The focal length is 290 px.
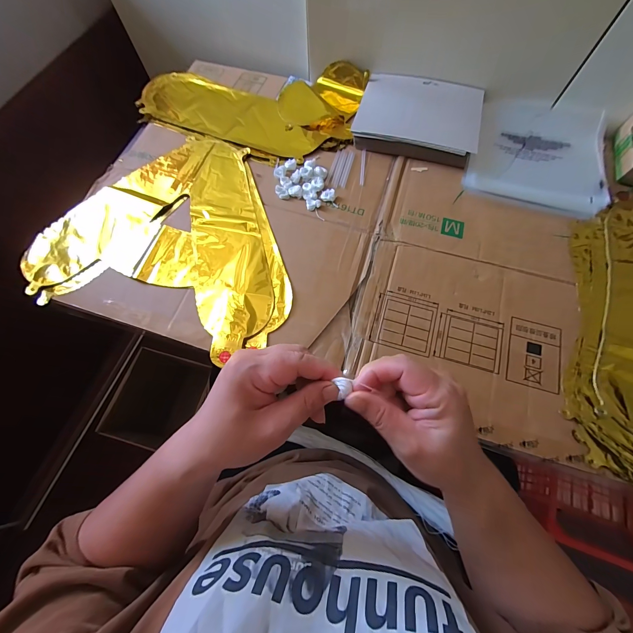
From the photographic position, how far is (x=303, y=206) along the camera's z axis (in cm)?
48.7

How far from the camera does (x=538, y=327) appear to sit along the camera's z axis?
0.405m

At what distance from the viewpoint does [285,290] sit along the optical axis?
419 millimetres

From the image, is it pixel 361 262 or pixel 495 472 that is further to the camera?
pixel 361 262

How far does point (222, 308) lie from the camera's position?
0.415 m

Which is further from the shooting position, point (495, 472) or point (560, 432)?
point (560, 432)

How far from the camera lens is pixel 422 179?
0.506 m

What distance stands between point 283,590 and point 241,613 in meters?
0.031

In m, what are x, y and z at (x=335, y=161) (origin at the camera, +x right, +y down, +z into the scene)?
(0.033, -0.275, 0.521)

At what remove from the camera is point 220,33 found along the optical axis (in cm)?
79.3

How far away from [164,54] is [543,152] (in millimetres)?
952

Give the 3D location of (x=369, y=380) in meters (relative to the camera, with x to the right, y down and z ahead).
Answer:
(0.037, 0.045, 0.207)

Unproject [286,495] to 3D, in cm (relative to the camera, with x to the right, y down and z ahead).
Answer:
(-3.3, 19.9, 32.7)

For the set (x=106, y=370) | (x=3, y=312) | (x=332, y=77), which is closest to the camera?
(x=332, y=77)

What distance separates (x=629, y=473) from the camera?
342mm

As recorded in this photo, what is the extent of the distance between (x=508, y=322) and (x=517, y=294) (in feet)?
0.156

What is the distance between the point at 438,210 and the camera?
0.479 metres

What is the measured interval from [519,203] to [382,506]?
50.9 centimetres

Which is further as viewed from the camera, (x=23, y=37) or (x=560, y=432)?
(x=23, y=37)

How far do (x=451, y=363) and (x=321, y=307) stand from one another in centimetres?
19.0

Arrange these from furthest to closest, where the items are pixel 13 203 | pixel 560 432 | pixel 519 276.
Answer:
pixel 13 203
pixel 519 276
pixel 560 432

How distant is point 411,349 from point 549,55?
583 millimetres

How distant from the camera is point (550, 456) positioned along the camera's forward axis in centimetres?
35.2
